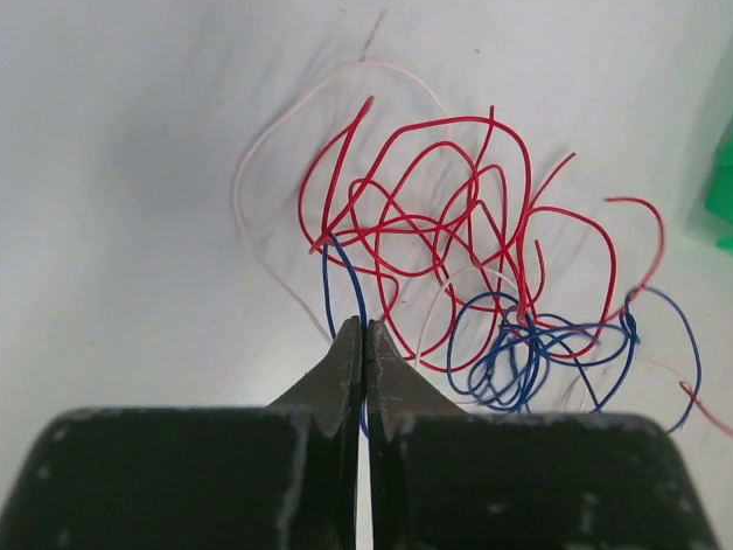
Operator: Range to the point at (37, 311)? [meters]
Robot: 0.177
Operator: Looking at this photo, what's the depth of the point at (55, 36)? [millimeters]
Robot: 160
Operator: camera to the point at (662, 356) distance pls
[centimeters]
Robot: 29.7
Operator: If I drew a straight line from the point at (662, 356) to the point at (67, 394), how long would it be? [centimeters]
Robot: 34.5
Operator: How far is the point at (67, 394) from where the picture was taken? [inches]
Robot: 7.3
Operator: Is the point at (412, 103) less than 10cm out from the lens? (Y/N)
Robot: N.
